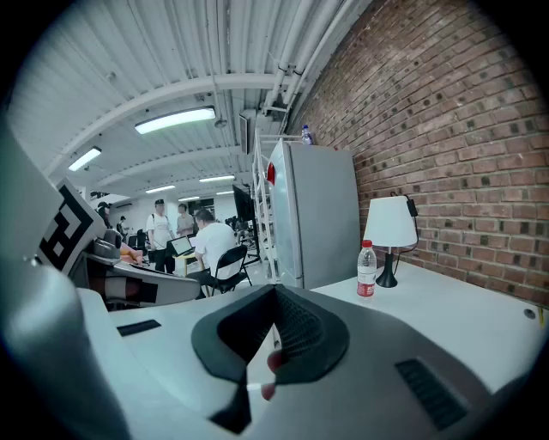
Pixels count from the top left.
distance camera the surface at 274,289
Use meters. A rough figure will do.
About 0.10 meters.
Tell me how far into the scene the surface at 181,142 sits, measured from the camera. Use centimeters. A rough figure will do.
About 230 centimeters.
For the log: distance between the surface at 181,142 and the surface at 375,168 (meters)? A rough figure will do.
About 3.50 meters.
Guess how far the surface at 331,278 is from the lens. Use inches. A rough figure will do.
About 31 inches.
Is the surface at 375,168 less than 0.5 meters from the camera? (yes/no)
No.
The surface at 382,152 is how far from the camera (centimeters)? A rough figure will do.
About 62 centimeters.
